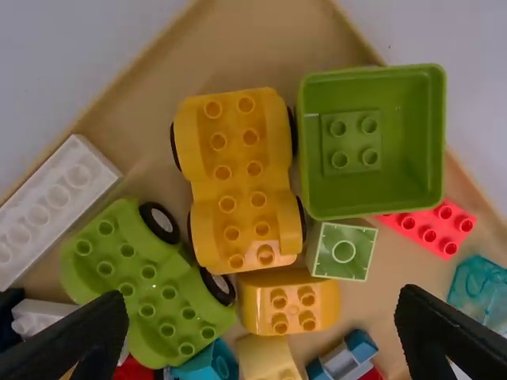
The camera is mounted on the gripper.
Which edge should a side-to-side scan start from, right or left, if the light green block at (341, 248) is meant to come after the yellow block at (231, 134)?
Left.
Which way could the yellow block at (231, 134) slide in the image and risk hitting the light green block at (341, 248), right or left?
Right.
